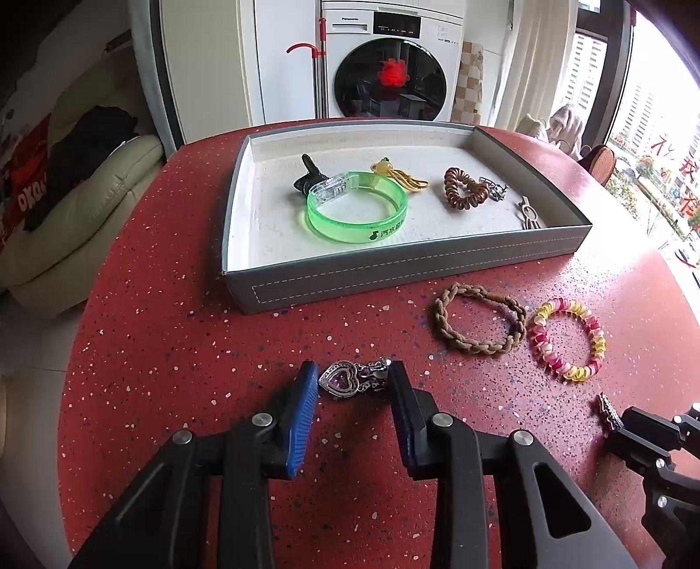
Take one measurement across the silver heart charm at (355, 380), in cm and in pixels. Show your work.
Actual size: about 1.5 cm
Edge pixels: (354, 362), (356, 393)
Apparent size = sqrt((356 - 354)^2 + (393 - 362)^2) = 31 px
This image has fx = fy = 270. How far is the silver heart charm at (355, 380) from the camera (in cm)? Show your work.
Distance = focal length * actual size / apparent size = 270 * 1.5 / 31 = 13.1 cm
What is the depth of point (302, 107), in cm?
95.3
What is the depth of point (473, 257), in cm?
15.7
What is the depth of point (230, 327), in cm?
14.6
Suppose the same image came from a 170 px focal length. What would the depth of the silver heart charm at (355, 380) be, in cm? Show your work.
Distance = focal length * actual size / apparent size = 170 * 1.5 / 31 = 8.2 cm
